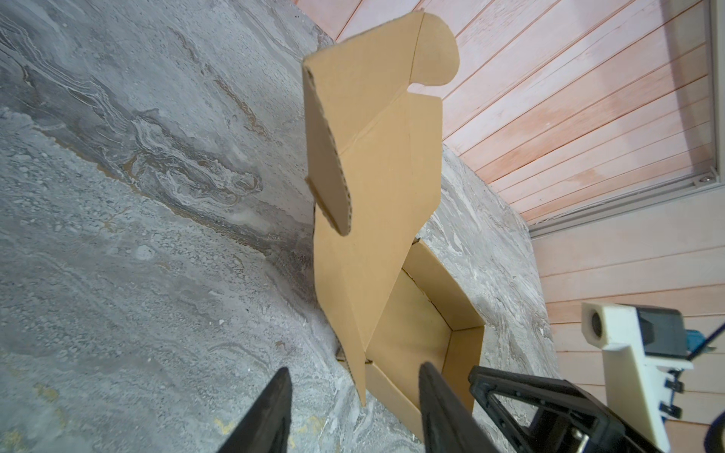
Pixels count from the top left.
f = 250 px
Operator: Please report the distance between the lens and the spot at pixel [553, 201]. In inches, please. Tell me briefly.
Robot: I'd say 27.4 in.
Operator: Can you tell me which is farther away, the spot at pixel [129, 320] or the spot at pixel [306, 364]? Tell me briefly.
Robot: The spot at pixel [306, 364], by depth.
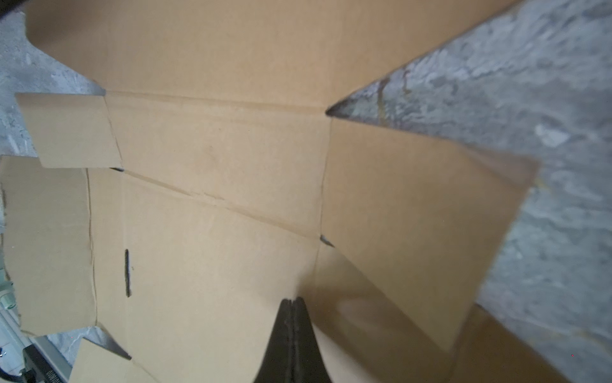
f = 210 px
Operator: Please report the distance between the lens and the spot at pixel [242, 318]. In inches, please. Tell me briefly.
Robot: I'd say 4.6 in.
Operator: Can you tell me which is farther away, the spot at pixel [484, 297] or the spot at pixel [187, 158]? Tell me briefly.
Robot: The spot at pixel [187, 158], by depth.
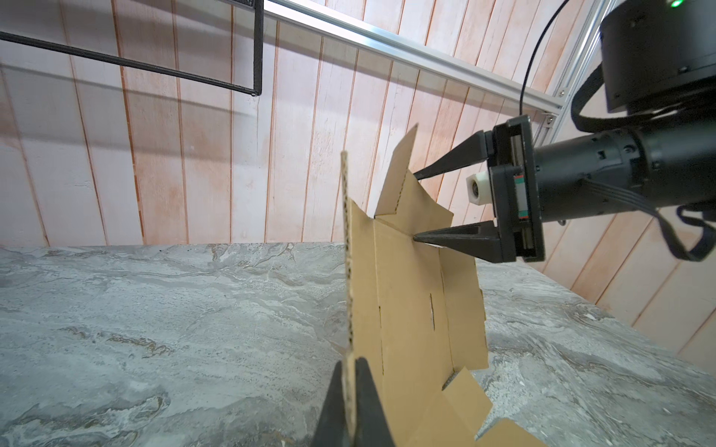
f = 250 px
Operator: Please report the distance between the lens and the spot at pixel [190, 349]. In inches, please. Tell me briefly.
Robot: I'd say 10.9 in.
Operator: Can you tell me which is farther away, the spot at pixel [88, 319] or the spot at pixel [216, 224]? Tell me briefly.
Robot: The spot at pixel [216, 224], by depth.
